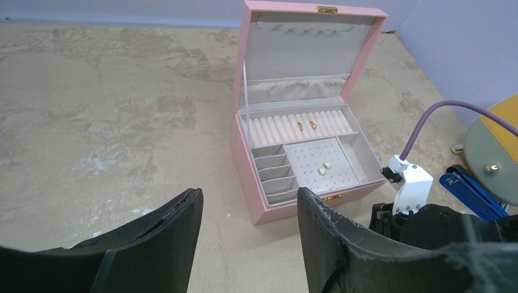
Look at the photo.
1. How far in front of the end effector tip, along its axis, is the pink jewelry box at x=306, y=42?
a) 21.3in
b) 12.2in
b
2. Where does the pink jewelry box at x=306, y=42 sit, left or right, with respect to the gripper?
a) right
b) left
a
